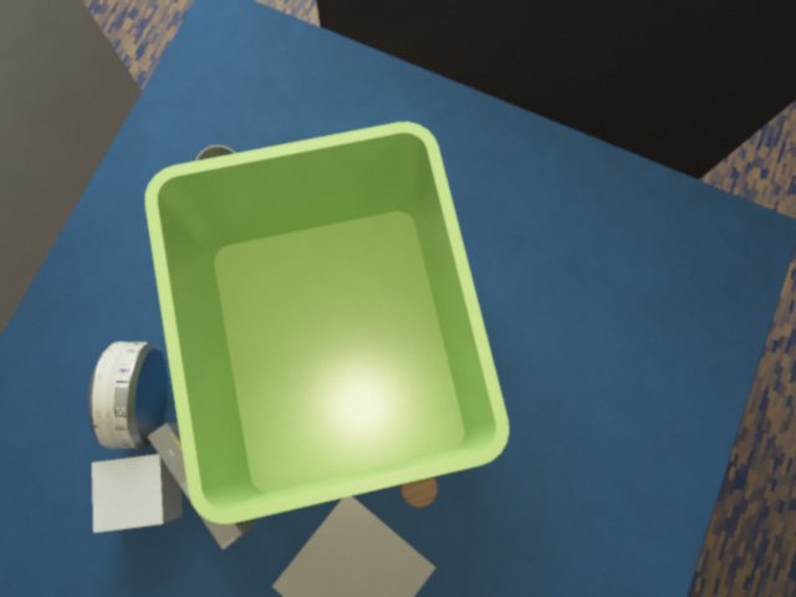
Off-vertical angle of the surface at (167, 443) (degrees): 90
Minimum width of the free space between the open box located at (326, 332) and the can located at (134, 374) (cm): 4
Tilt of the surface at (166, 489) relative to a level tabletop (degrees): 88
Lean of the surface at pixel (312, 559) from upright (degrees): 90
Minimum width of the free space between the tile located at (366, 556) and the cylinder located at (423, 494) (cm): 3
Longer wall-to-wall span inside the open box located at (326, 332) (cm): 22
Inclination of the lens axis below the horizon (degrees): 77
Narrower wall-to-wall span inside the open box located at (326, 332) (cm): 19
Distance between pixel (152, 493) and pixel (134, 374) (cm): 9
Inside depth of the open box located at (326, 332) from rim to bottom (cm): 16
